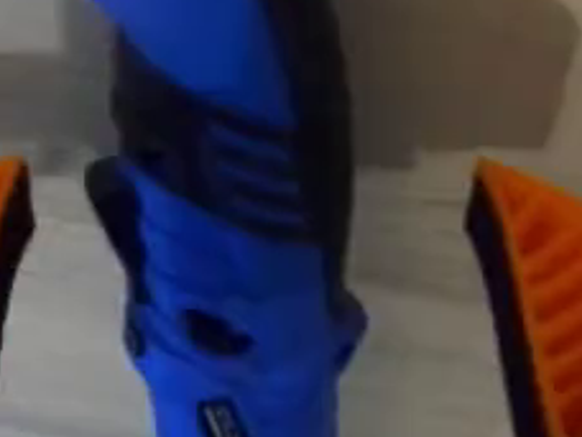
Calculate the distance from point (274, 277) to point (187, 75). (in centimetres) 5.1 cm.
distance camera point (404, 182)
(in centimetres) 22.9 cm.
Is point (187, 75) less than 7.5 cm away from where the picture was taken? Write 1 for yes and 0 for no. 0
